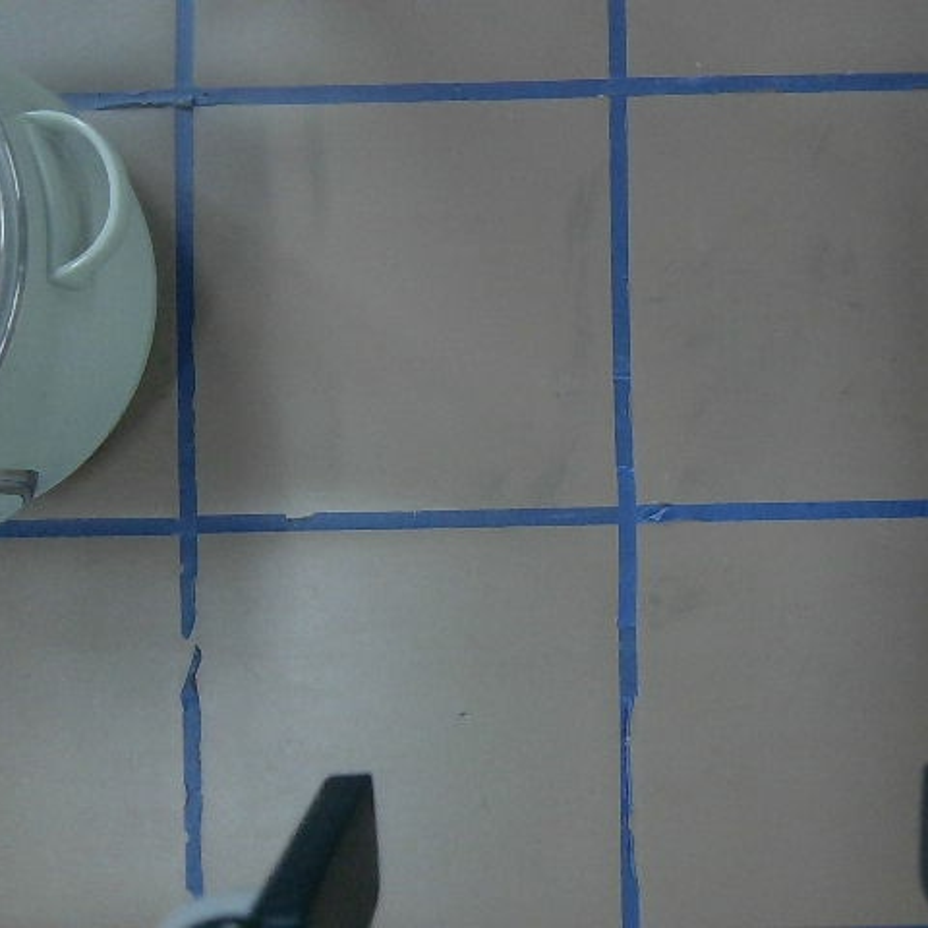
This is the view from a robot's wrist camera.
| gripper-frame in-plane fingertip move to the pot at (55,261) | Left 236 mm, then up 121 mm |
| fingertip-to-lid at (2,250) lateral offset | Left 249 mm |
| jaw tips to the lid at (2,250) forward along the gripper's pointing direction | 218 mm |
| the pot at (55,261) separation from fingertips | 353 mm |
